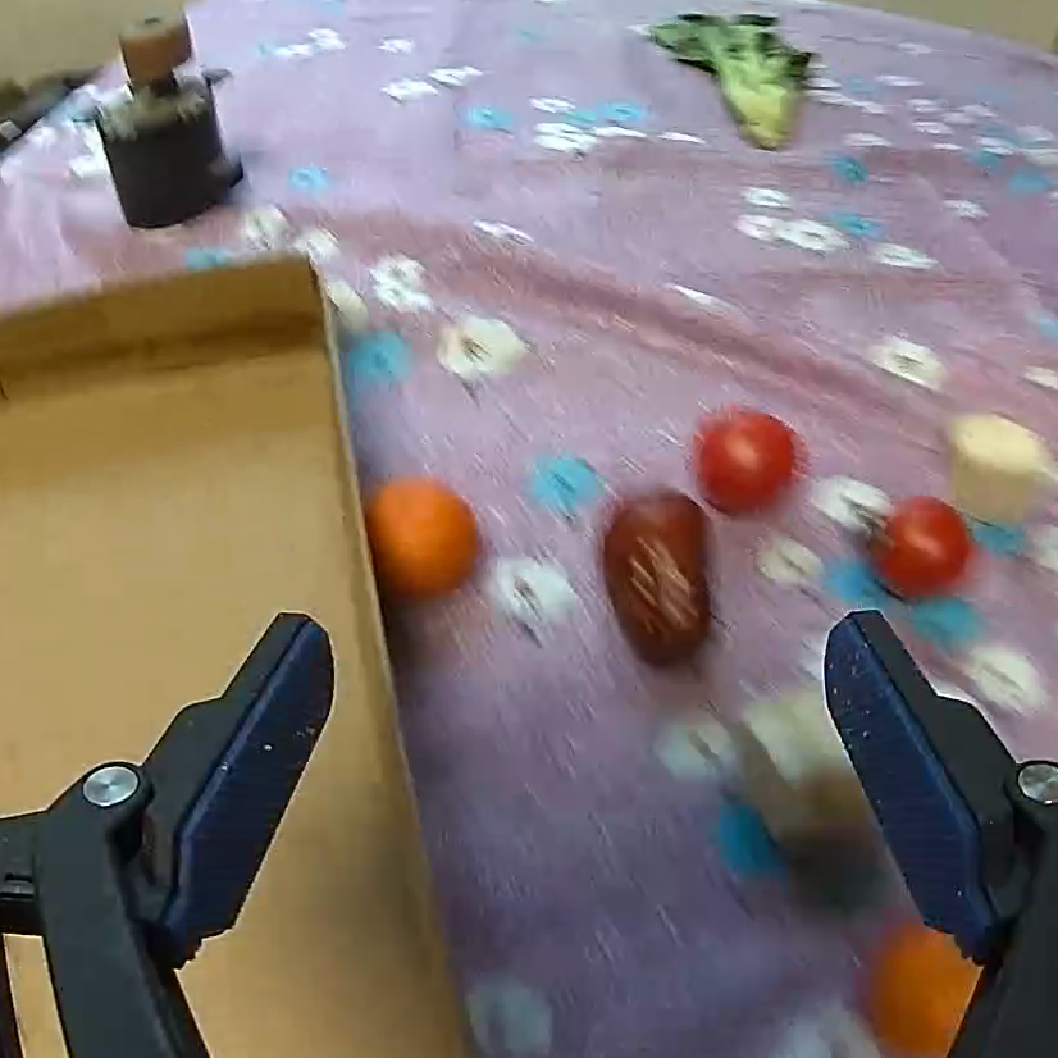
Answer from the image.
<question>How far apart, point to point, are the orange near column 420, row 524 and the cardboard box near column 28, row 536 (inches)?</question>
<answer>Roughly 5.3 inches</answer>
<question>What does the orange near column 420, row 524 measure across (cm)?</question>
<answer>Roughly 2.8 centimeters</answer>
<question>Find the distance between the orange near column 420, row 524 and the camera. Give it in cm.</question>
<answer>Roughly 19.7 centimeters</answer>
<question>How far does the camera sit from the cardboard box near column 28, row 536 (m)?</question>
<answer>Roughly 0.204 meters</answer>
